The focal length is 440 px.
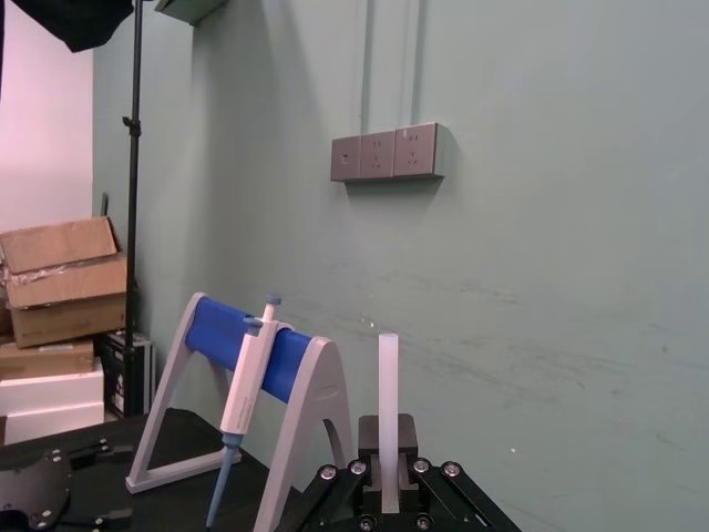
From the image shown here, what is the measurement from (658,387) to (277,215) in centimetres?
85.9

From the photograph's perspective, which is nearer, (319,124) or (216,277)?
(319,124)

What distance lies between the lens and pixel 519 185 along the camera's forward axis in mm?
666

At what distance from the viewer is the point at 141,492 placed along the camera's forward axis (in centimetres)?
59.4

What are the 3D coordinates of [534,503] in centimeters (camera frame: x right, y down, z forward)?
(26.6, 35.0, 65.6)

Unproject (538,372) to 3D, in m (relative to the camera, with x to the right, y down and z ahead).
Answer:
(0.268, 0.149, 0.648)

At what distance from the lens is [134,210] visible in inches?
43.98

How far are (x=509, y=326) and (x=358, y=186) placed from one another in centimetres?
41.8

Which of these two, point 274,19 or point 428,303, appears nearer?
point 428,303

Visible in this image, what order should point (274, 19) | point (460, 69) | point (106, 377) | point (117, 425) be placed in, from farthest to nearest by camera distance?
point (106, 377) > point (274, 19) > point (117, 425) > point (460, 69)

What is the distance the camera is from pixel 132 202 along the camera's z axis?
1111 millimetres

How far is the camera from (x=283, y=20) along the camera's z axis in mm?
1080

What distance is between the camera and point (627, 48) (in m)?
0.562

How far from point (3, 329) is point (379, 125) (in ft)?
6.033

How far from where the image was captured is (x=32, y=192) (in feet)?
7.212

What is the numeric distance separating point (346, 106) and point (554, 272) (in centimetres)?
55.4

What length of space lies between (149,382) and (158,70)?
1.181m

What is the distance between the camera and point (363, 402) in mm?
904

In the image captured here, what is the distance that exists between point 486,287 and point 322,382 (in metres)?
0.380

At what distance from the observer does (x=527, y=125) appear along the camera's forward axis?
655 millimetres

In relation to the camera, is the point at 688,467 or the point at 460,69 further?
the point at 460,69

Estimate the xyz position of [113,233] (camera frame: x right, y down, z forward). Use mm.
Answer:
(-976, -158, 1726)

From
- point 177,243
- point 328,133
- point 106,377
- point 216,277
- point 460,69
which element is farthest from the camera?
point 106,377
